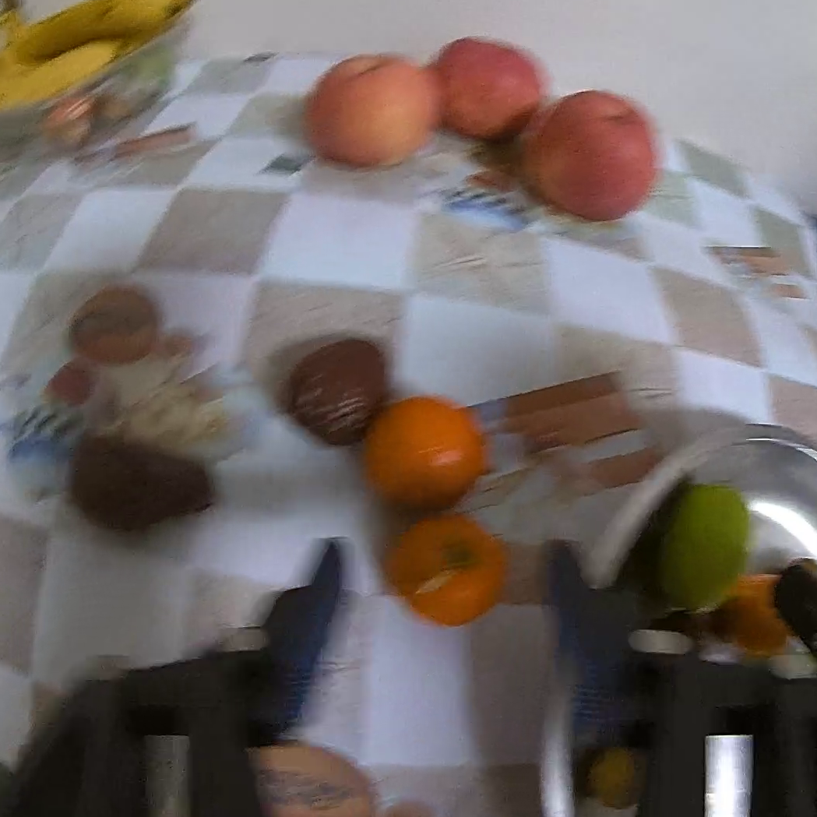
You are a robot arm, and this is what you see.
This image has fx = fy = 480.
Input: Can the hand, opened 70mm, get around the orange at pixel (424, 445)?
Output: Yes.
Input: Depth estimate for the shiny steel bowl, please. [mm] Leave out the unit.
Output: 194
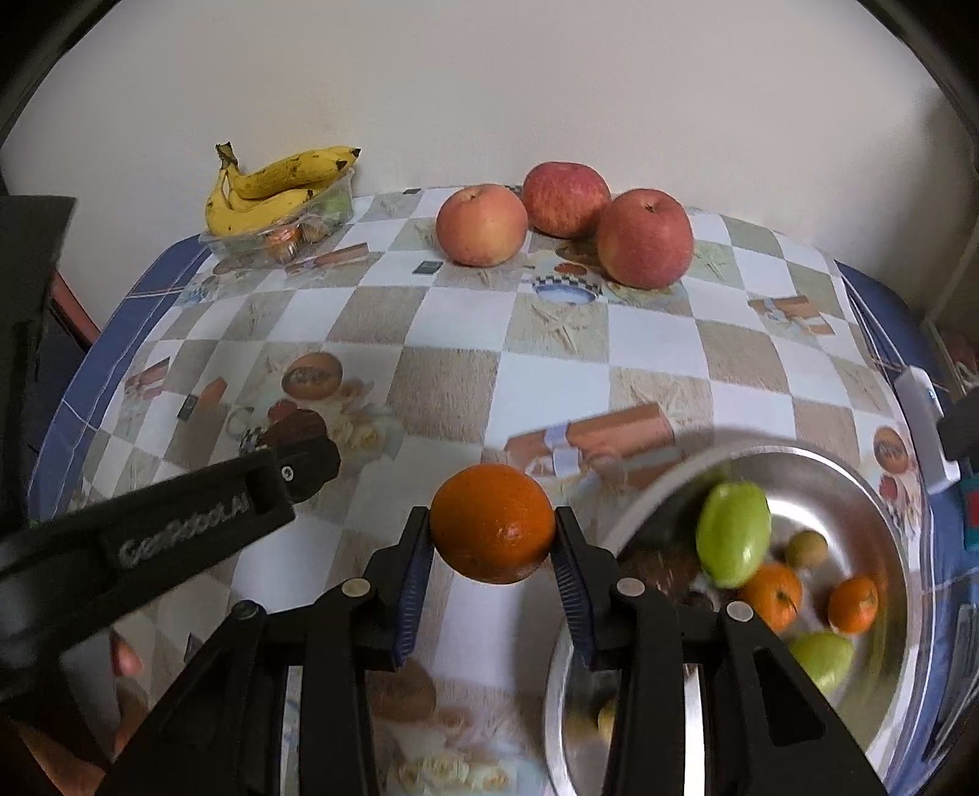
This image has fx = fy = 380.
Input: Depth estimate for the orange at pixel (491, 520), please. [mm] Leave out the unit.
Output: 102
